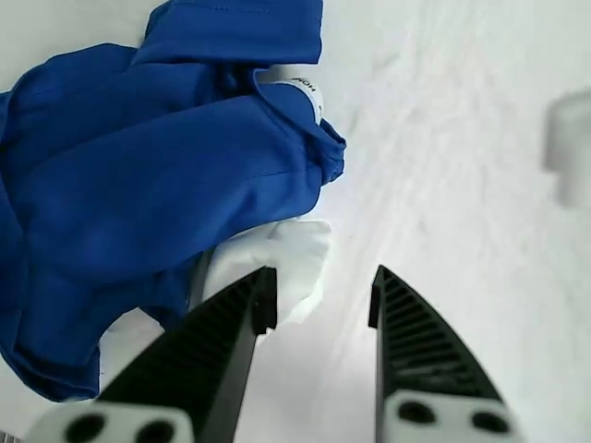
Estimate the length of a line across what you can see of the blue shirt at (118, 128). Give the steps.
True span ≈ 12.8 cm
Opposite edges: (56, 56), (217, 243)
Apparent span = sqrt((217 - 56)^2 + (243 - 56)^2) = 247 px
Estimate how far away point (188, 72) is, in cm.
20.7
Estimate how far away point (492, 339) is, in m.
0.237
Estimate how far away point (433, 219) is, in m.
0.237
